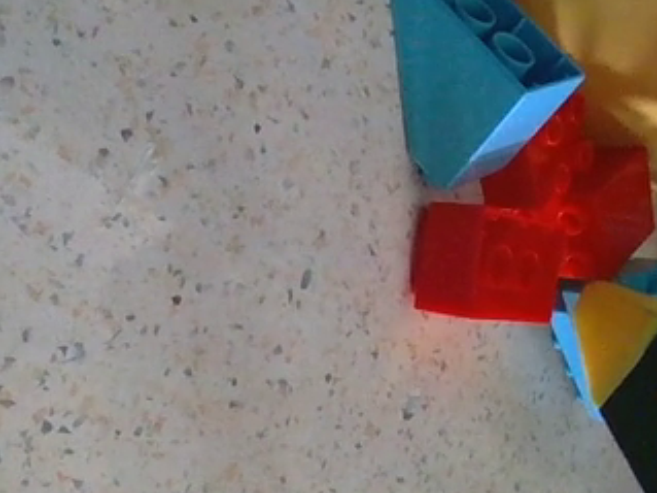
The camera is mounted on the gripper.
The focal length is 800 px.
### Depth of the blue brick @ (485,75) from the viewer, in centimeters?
20.5 centimeters

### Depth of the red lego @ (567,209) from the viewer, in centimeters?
25.1 centimeters

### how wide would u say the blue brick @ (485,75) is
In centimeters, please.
5.1 centimeters

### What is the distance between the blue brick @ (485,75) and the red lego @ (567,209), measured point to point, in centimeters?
6.7 centimeters

